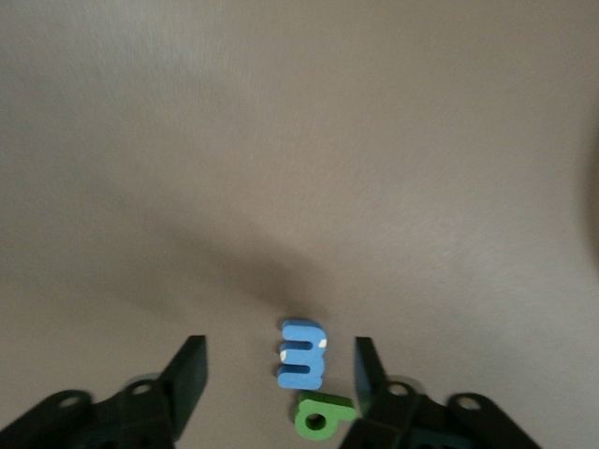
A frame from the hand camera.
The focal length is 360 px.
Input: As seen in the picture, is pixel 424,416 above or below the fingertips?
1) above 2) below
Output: 2
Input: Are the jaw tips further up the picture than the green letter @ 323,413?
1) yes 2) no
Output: 1
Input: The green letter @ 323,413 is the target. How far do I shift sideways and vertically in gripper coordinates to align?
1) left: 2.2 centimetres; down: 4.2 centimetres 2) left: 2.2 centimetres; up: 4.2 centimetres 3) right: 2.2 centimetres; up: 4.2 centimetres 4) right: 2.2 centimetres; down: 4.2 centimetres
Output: 4
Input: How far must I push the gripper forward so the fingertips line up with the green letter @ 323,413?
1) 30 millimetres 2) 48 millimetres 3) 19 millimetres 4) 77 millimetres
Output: 1
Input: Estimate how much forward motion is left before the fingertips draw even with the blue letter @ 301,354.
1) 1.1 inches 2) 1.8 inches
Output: 1
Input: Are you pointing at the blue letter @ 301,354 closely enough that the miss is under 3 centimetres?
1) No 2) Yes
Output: 2
